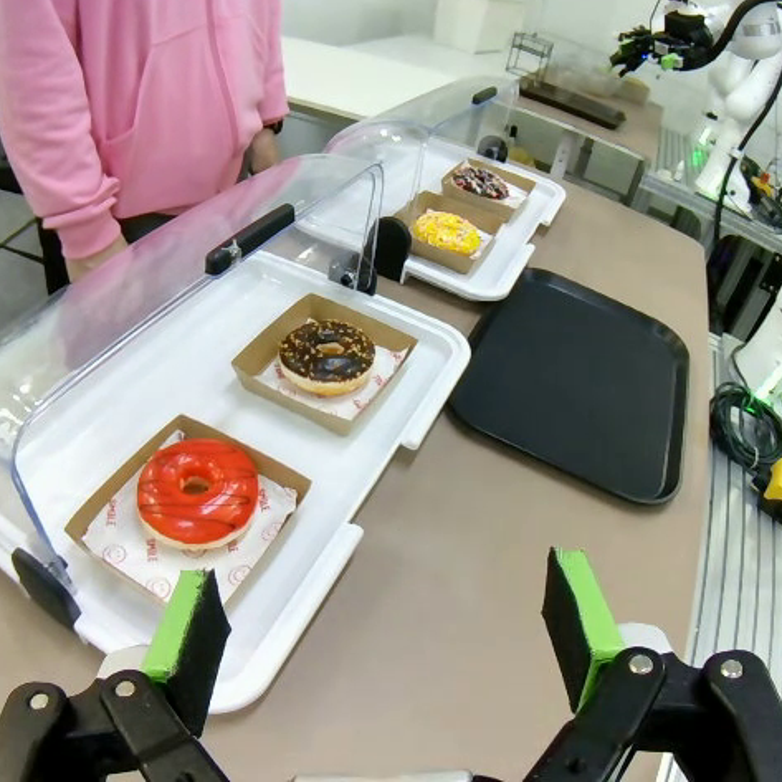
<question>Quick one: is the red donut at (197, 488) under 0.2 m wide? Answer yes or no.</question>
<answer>Yes</answer>
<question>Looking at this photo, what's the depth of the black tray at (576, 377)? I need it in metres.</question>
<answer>About 0.635 m</answer>
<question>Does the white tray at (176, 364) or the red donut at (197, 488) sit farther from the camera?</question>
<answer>The white tray</answer>
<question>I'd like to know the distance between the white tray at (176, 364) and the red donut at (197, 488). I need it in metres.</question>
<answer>About 0.179 m</answer>
